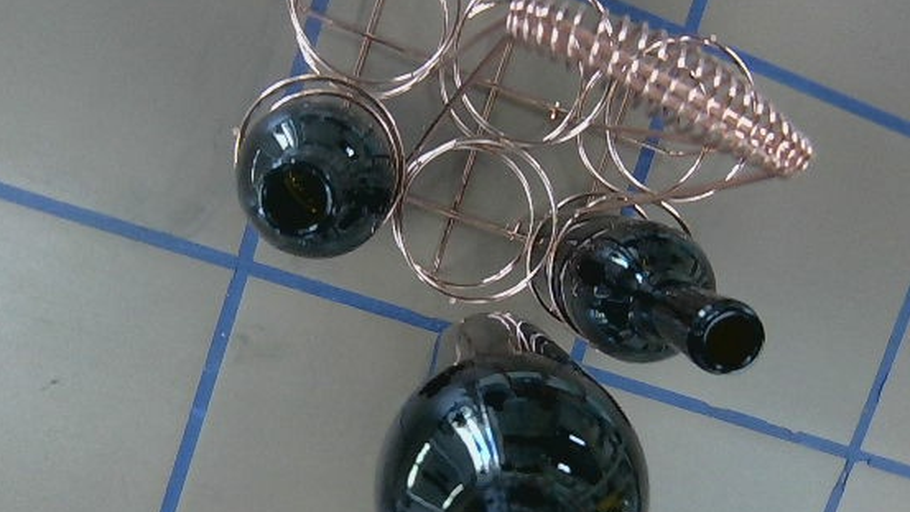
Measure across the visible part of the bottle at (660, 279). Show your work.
True size ≈ 6.6 cm
Edge pixels: (649, 360), (668, 228)
Size in pixels = √((668 − 649)² + (360 − 228)²) = 133 px
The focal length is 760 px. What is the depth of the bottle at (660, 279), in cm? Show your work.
Depth = focal length × true size / size in pixels = 760 × 6.6 / 133 = 37.7 cm
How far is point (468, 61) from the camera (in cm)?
49.8
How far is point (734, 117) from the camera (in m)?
0.202
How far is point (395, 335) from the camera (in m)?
0.522
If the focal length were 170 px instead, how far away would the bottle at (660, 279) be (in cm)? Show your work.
Depth = focal length × true size / size in pixels = 170 × 6.6 / 133 = 8.4 cm
